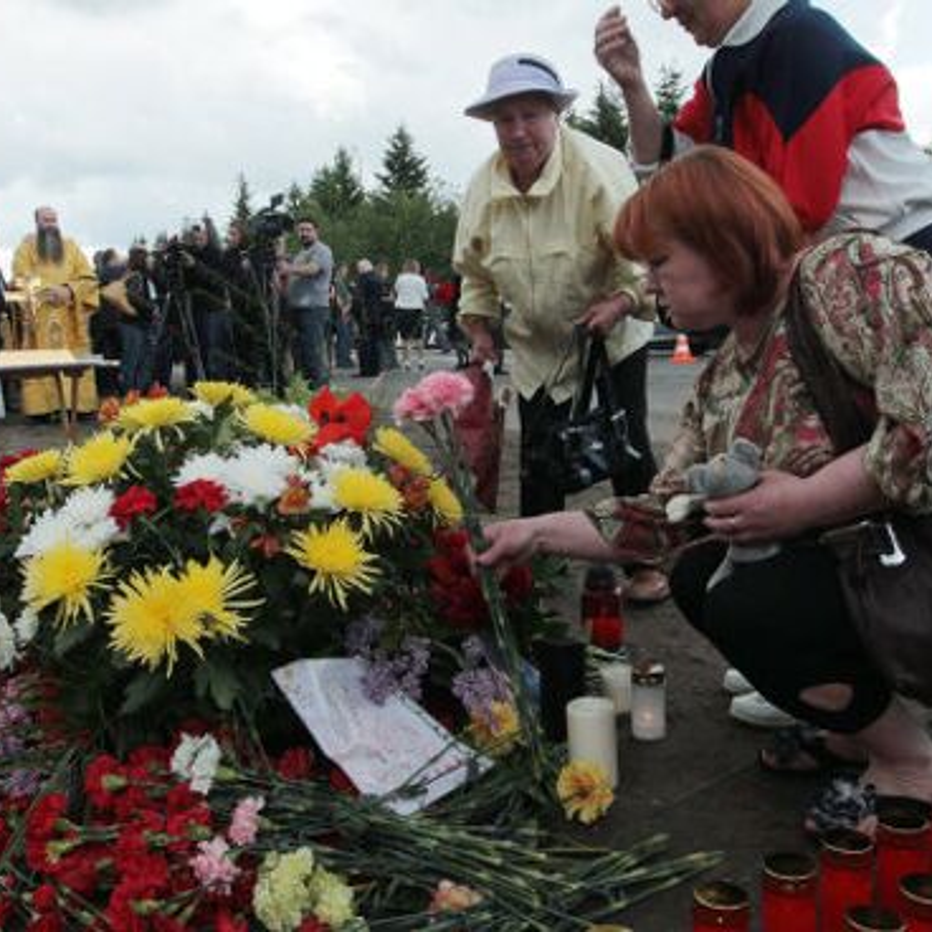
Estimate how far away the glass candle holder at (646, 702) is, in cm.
259.8
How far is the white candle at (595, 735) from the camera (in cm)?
224.2
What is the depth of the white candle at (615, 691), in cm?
267.4
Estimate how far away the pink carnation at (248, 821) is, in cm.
188.4
